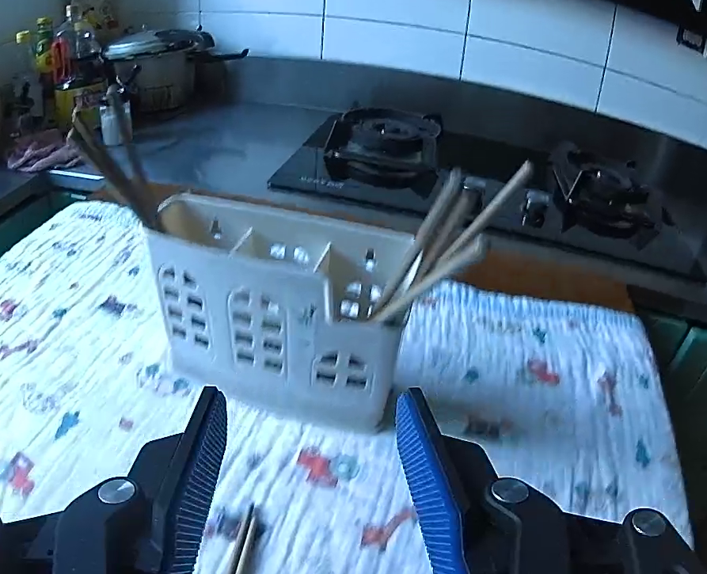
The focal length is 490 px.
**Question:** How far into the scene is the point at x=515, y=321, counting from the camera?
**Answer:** Approx. 50.4 cm.

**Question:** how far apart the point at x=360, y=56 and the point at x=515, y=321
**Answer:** Approx. 80.2 cm.

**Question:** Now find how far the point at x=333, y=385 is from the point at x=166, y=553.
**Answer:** Approx. 28.3 cm.

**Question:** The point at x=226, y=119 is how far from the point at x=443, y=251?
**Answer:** Approx. 90.9 cm.

